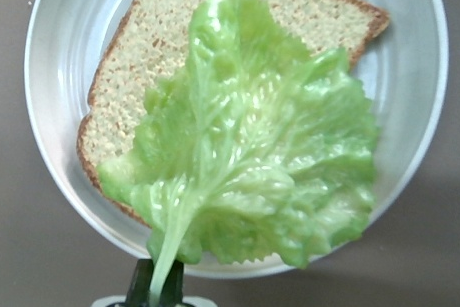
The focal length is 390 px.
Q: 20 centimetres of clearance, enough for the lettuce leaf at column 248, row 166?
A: yes
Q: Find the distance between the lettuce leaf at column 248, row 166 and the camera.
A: 13.0 centimetres
